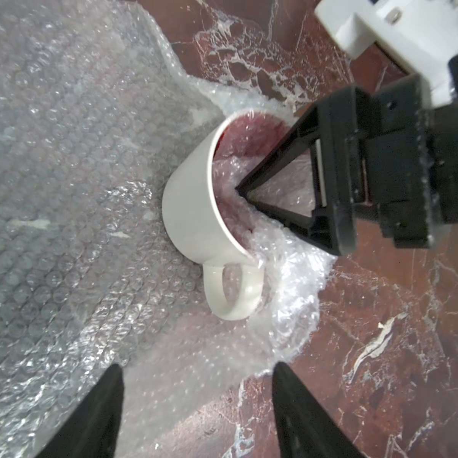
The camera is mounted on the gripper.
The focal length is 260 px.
(1) Suppose I mirror this picture across its horizontal axis. Would the bubble wrap @ 26,280 then appear on the left or right?
Solution: left
(2) With 12 o'clock as straight ahead, which is closer to the direction of the bubble wrap @ 26,280 for a viewer at the camera looking where it looks: 9 o'clock or 3 o'clock?
Solution: 9 o'clock
